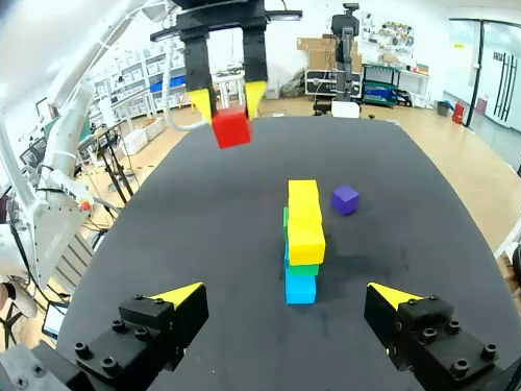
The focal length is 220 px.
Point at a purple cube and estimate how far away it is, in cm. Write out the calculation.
Position in the image: (344, 196)
Opposite edges: (333, 191), (357, 208)
Size in the image = sqrt((357 - 333)**2 + (208 - 191)**2) = 29 px
Physical size ~ 4.6 cm
Distance from the camera = focal length * physical size / size in the image = 220 * 4.6 / 29 = 34.9 cm
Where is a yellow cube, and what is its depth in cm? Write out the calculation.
Position in the image: (306, 245)
Opposite edges: (306, 220), (306, 264)
Size in the image = 264 - 220 = 44 px
Physical size ~ 3.9 cm
Distance from the camera = focal length * physical size / size in the image = 220 * 3.9 / 44 = 19.5 cm
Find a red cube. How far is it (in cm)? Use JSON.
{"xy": [230, 123], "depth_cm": 17.8}
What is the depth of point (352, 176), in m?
0.410
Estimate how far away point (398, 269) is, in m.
0.253
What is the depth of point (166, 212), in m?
0.339
